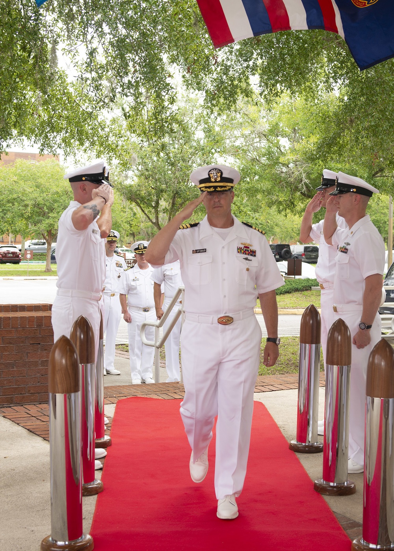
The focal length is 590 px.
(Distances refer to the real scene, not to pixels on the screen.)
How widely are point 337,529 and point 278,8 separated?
187 inches

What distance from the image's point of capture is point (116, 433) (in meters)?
5.54

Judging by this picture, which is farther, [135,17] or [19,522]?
[135,17]

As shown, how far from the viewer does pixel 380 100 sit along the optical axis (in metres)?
7.73

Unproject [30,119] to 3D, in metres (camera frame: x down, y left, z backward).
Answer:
(-2.50, 2.66, -9.47)

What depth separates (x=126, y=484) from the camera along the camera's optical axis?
4.28m

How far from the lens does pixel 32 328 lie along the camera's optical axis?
6352 millimetres

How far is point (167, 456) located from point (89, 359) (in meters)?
1.25

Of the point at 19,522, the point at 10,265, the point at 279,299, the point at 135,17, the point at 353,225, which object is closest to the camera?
the point at 19,522

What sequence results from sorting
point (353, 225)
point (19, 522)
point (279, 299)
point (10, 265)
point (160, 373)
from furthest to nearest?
point (10, 265) > point (279, 299) > point (160, 373) > point (353, 225) > point (19, 522)

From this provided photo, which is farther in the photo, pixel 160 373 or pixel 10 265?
pixel 10 265

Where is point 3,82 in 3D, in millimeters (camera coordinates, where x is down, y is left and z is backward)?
(-2059, 2063, -6328)

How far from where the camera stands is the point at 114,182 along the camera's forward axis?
24812 millimetres

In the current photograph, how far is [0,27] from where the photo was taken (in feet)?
20.2

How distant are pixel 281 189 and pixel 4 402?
20.2 metres

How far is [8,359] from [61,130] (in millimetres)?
4310

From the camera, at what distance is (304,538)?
340 centimetres

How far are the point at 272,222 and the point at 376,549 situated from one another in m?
49.9

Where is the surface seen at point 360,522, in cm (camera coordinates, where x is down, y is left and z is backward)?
(153, -102, -369)

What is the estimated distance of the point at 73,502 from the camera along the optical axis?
3078 millimetres

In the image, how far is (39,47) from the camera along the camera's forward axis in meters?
6.80

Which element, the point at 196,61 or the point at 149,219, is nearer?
the point at 196,61

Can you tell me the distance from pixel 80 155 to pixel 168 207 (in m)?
11.9
